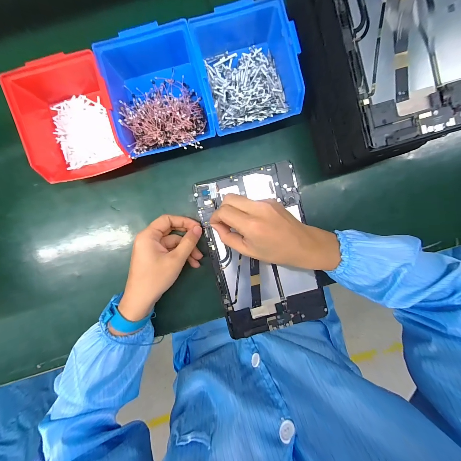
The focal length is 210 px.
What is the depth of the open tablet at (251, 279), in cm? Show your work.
Endpoints: (241, 171), (280, 327)
Real span ≈ 24.0 cm
Span in pixels = √((280 - 241)² + (327 - 171)²) = 161 px
Depth = focal length · real span / span in pixels = 210 · 24.0 / 161 = 31.3 cm
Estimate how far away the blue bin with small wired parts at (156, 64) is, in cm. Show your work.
Endpoints: (135, 27), (171, 150)
Real span ≈ 17.7 cm
Span in pixels = √((171 - 135)² + (150 - 27)²) = 128 px
Depth = focal length · real span / span in pixels = 210 · 17.7 / 128 = 29.0 cm
